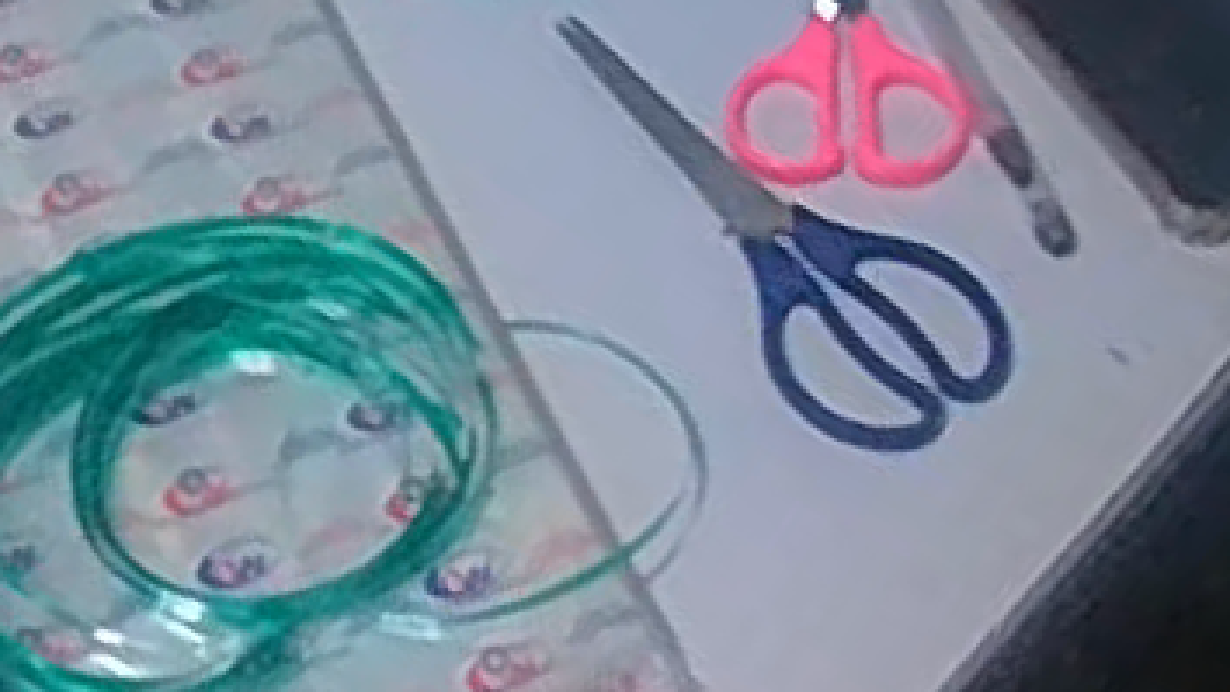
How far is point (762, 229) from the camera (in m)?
0.648
